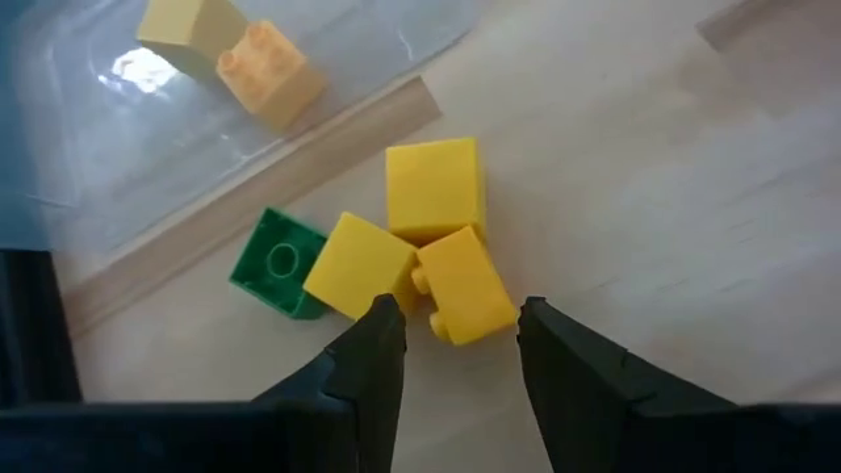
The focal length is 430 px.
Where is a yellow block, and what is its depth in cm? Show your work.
Location: (434, 170)
Opposite edges: (429, 144), (441, 236)
Apparent size = √((441 - 429)² + (236 - 144)²) = 93 px
Actual size ≈ 3.1 cm
Depth = focal length · actual size / apparent size = 430 · 3.1 / 93 = 14.3 cm
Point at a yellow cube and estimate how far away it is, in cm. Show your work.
Location: (456, 276)
Opposite edges: (437, 242), (482, 337)
Apparent size = √((482 - 437)² + (337 - 242)²) = 105 px
Actual size ≈ 3.2 cm
Depth = focal length · actual size / apparent size = 430 · 3.2 / 105 = 13.1 cm
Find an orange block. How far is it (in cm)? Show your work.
Location: (267, 72)
Opposite edges: (241, 103), (296, 47)
Apparent size = √((296 - 241)² + (103 - 47)²) = 78 px
Actual size ≈ 3.2 cm
Depth = focal length · actual size / apparent size = 430 · 3.2 / 78 = 17.6 cm
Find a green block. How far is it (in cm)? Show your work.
Location: (284, 245)
Opposite edges: (270, 306), (312, 228)
Apparent size = √((312 - 270)² + (306 - 228)²) = 89 px
Actual size ≈ 3.2 cm
Depth = focal length · actual size / apparent size = 430 · 3.2 / 89 = 15.5 cm
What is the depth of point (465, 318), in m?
0.127
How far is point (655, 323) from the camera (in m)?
0.142
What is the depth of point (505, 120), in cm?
16.7
